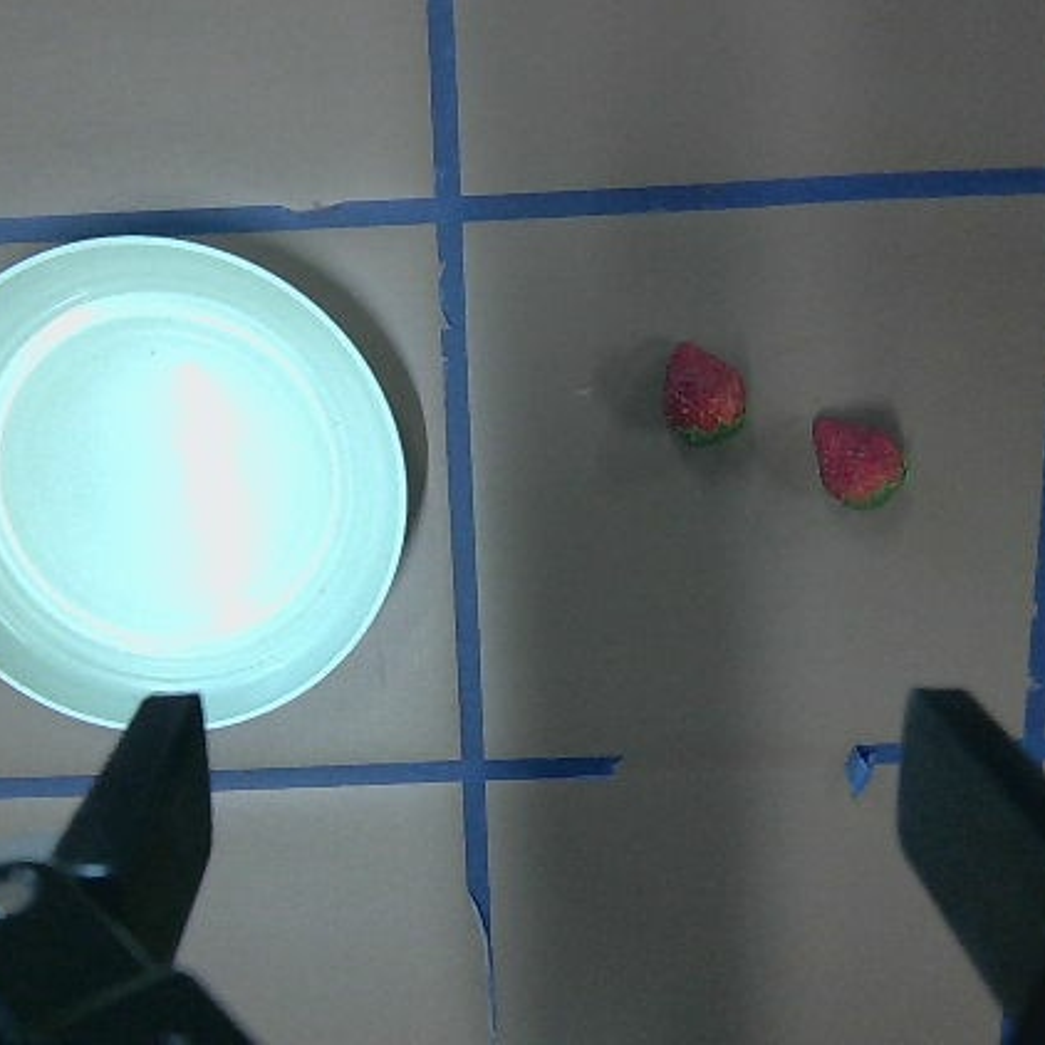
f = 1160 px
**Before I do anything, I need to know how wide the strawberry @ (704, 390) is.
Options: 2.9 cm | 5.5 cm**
2.9 cm

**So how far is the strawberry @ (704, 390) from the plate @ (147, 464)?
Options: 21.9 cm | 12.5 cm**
21.9 cm

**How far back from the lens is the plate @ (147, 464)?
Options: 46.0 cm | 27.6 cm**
46.0 cm

